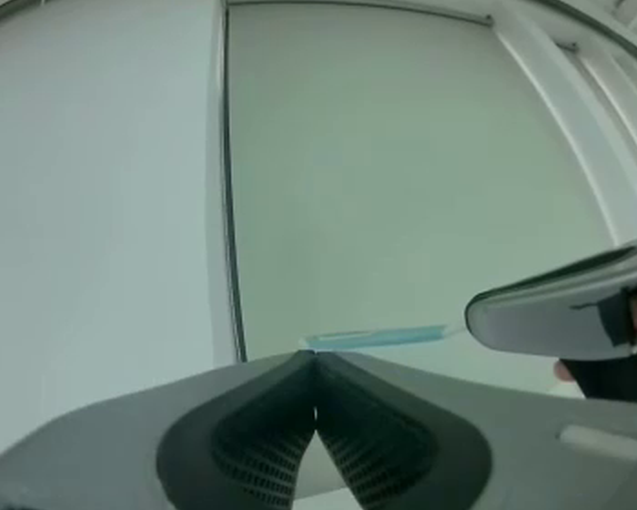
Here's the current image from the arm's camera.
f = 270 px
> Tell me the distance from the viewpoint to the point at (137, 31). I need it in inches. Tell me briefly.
Estimated at 25.1 inches.
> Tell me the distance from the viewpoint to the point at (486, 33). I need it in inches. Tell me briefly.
Estimated at 47.1 inches.
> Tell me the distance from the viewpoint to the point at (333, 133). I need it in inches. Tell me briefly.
Estimated at 31.3 inches.
